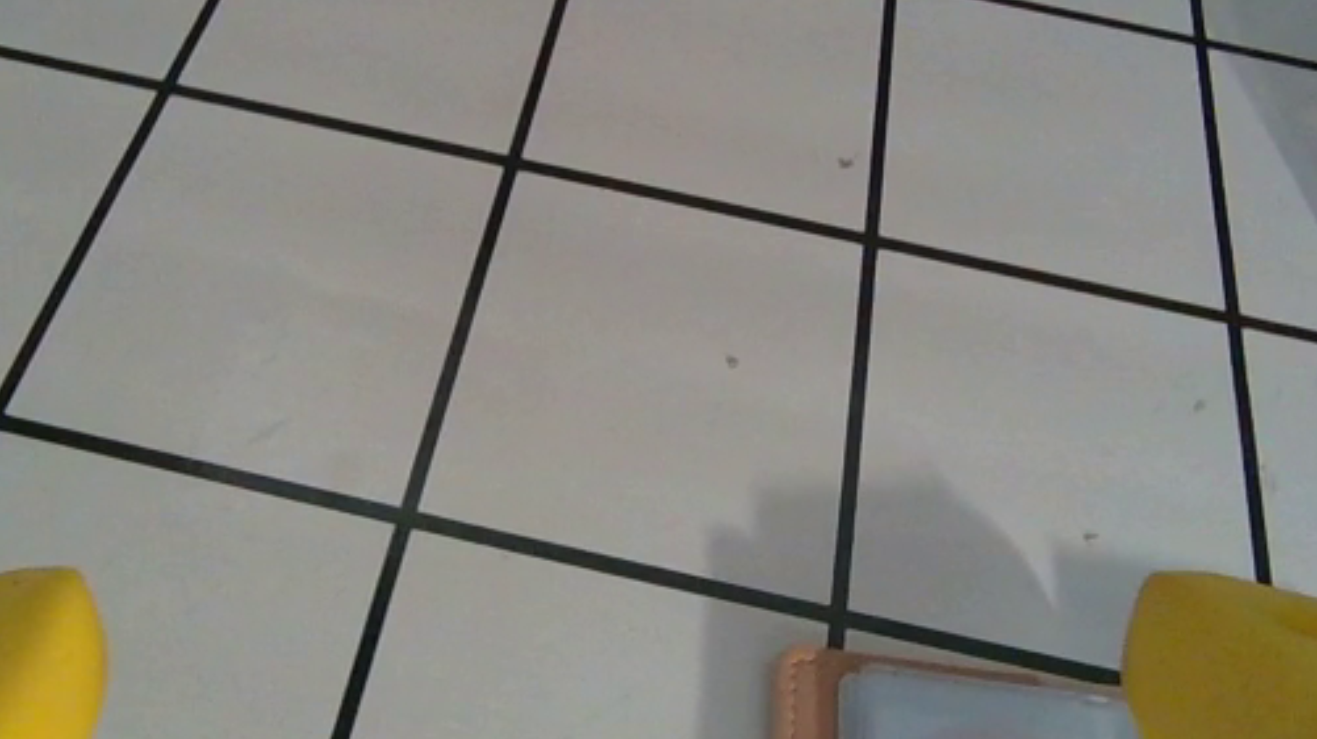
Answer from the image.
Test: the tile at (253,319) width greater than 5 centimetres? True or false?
True
